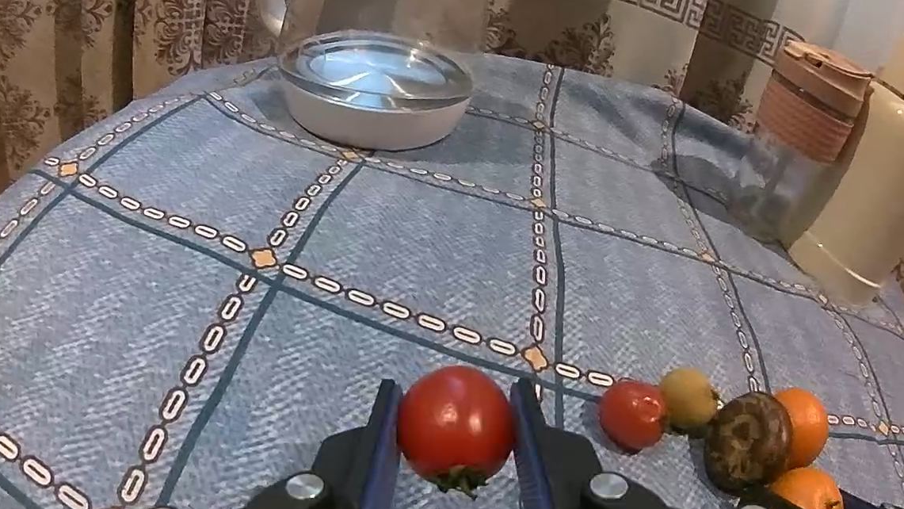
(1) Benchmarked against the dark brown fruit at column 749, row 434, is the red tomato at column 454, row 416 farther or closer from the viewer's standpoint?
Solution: closer
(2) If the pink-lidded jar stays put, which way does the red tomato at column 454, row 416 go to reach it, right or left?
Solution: right
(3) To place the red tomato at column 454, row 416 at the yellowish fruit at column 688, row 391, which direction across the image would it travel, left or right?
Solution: right
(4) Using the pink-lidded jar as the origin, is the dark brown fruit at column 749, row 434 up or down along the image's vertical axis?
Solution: down
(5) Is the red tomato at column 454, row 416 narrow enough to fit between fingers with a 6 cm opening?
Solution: yes
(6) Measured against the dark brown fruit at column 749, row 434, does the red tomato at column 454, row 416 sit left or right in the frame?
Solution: left
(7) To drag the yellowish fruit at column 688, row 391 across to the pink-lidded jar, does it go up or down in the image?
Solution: up
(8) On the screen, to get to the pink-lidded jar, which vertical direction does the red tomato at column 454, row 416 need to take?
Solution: up
